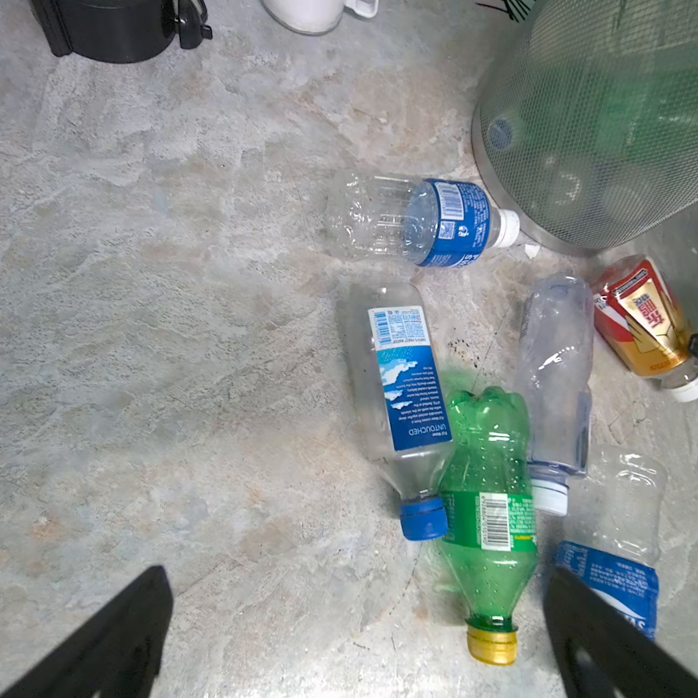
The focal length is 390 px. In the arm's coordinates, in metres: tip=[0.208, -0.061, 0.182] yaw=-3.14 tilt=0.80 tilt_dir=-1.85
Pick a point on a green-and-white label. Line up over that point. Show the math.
Green-and-white label: pixel (491, 519)
Where the gripper would land: (277, 522)
Offset right in the picture ≈ 0.125 m
Offset up in the picture ≈ 0.003 m
Picture right, in the arm's axes = (cos(yaw), sin(yaw)) = (cos(-3.14), sin(-3.14)) = (-1.000, -0.002)
Picture up, in the arm's axes = (-sin(yaw), cos(yaw)) = (0.002, -1.000)
Move = offset right * picture right + offset up * picture up = 0.125 * (-1.000, -0.002) + 0.003 * (0.002, -1.000) = (-0.125, -0.003) m
New position = tip + move = (0.208, -0.061) + (-0.125, -0.003) = (0.083, -0.064) m
Distance to move = sqrt((-0.125)^2 + (-0.003)^2) = 0.125 m
Lined up before moving (within 0.02 m)? 0.125 >= 0.02, so no
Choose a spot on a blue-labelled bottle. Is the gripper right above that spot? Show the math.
Blue-labelled bottle: pixel (398, 394)
Where the gripper would land: (277, 522)
Offset right in the picture ≈ 0.067 m
Offset up in the picture ≈ 0.074 m
Picture right, in the arm's axes = (cos(yaw), sin(yaw)) = (cos(-3.14), sin(-3.14)) = (-1.000, -0.002)
Picture up, in the arm's axes = (-sin(yaw), cos(yaw)) = (0.002, -1.000)
Move = offset right * picture right + offset up * picture up = 0.067 * (-1.000, -0.002) + 0.074 * (0.002, -1.000) = (-0.067, -0.074) m
New position = tip + move = (0.208, -0.061) + (-0.067, -0.074) = (0.141, -0.135) m
Distance to move = sqrt((-0.067)^2 + (-0.074)^2) = 0.100 m
Lined up (within 0.02 m)? 0.100 >= 0.02, so no
